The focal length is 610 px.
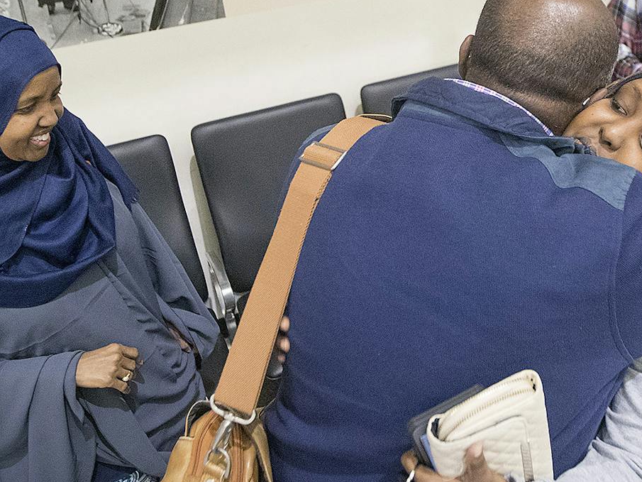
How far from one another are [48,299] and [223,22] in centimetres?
146

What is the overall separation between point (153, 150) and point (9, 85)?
1.09 m

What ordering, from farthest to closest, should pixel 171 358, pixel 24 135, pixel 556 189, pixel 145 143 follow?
pixel 145 143 > pixel 171 358 > pixel 24 135 > pixel 556 189

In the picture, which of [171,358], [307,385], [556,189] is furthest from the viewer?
[171,358]

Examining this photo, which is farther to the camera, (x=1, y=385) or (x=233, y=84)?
(x=233, y=84)

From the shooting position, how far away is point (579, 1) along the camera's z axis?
2.48ft

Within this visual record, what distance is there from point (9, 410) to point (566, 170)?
1.04 m

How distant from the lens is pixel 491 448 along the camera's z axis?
2.11ft

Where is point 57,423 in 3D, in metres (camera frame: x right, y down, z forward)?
(-0.50, 0.35, 1.17)

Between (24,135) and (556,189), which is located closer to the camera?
(556,189)

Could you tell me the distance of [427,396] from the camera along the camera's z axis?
69 cm

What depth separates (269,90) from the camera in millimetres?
2480

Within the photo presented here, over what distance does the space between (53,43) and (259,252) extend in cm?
104

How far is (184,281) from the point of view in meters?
1.55

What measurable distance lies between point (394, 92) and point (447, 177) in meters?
1.97

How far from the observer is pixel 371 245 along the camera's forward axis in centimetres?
69

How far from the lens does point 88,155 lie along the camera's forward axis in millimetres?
1369

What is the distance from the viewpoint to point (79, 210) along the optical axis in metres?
1.23

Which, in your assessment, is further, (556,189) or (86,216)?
(86,216)

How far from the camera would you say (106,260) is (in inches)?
50.5

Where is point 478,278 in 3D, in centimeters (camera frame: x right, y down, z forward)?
(16, 4, 64)

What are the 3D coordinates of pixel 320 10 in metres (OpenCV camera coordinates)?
(0.00, -0.93, 2.43)

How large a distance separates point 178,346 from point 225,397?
0.60 m
